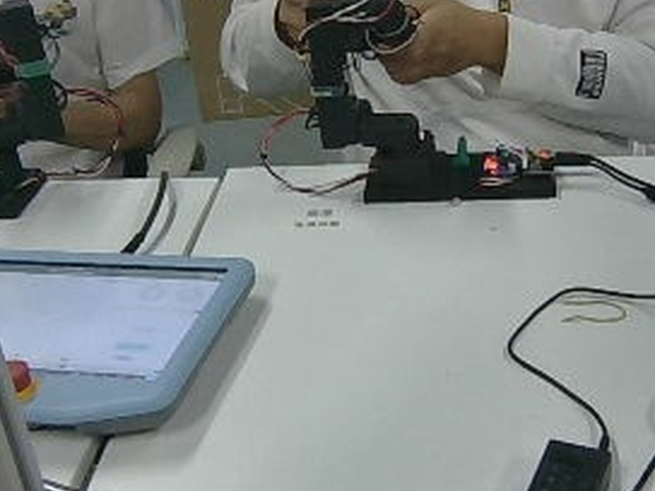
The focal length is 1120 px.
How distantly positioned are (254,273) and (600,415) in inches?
13.14

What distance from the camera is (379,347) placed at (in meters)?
0.932

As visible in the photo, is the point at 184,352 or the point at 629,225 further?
the point at 629,225

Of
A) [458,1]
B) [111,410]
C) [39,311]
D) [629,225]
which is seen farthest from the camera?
[458,1]

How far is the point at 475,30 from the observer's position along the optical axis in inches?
49.65

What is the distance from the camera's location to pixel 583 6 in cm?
136.2

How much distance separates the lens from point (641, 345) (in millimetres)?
896

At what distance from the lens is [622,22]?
1394 mm

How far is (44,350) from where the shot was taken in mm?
936

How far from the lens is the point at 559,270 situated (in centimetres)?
100.0

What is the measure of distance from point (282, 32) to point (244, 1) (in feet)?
0.520

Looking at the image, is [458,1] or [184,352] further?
[458,1]

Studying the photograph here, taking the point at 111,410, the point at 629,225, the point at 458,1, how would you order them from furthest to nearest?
the point at 458,1 → the point at 629,225 → the point at 111,410

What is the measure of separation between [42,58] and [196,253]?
28.2 centimetres

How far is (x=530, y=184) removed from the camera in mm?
1121

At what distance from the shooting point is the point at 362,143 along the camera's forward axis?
113.7cm

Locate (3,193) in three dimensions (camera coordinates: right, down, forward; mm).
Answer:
(-335, -55, 1201)

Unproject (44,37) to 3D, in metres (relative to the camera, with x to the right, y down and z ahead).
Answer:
(-0.295, -0.219, 1.197)

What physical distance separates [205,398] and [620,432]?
323 mm

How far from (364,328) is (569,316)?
0.174 m

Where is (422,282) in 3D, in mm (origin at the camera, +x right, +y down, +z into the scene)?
(86, 34, 1009)

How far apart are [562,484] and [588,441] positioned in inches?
3.33

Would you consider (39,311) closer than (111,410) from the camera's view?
No
